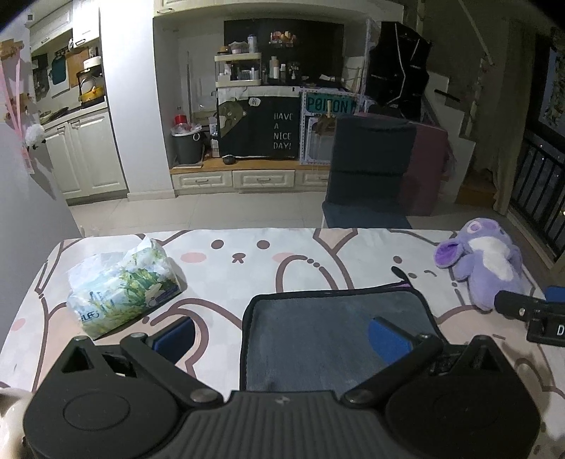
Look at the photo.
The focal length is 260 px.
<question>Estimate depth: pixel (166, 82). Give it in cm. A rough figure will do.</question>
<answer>152</answer>
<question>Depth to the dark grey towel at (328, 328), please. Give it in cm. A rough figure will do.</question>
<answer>36</answer>
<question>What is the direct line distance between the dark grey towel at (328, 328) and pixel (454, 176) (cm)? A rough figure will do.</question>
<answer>239</answer>
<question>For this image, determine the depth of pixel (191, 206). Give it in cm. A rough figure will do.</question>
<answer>193</answer>
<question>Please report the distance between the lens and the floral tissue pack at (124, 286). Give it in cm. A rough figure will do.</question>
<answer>33</answer>
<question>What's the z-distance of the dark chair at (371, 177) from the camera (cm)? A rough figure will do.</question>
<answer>111</answer>
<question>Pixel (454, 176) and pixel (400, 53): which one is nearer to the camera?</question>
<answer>pixel (400, 53)</answer>
